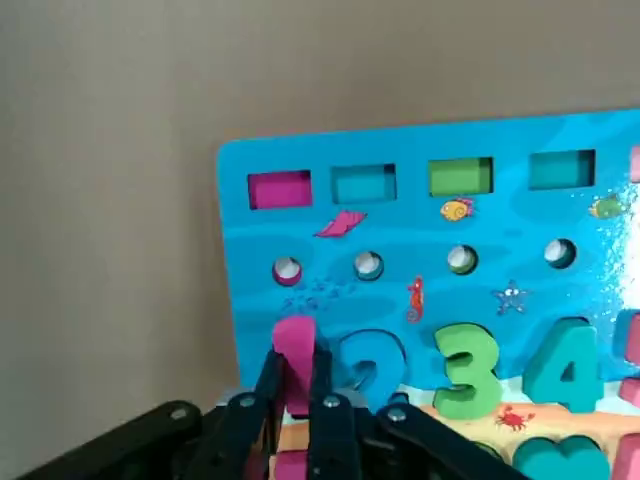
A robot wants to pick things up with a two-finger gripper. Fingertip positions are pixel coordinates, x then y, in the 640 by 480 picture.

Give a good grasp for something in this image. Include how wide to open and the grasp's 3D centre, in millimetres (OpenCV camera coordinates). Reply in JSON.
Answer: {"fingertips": [[462, 429], [472, 309]], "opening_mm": 56, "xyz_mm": [64, 56, 170]}

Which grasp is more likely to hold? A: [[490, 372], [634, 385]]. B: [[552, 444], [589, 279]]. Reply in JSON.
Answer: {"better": "B", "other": "blocked"}

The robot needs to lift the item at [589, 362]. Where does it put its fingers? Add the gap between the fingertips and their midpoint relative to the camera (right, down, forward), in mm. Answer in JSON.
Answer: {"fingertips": [[526, 425], [608, 302]], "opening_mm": 65, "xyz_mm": [107, 53, 168]}

